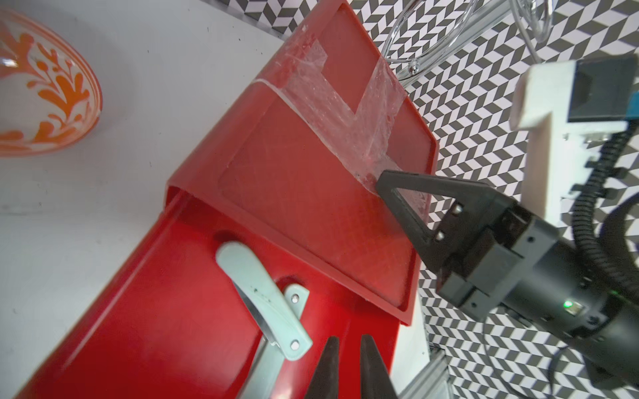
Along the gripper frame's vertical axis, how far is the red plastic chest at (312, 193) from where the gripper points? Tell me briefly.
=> Shift 3.3 centimetres up.
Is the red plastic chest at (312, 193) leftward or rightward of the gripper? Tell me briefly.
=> From what I can see, left.
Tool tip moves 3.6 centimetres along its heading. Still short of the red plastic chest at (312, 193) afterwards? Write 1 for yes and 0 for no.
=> 1
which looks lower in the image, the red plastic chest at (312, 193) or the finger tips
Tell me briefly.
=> In the image, the finger tips appear lower than the red plastic chest at (312, 193).
